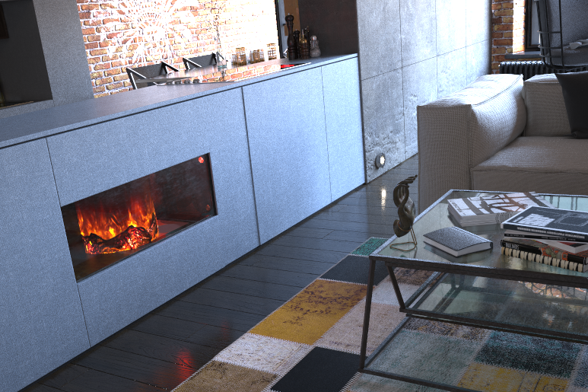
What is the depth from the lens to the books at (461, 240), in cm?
205.2
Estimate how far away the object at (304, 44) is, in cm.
422.4
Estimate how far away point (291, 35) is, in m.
4.22
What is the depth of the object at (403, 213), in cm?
204.6
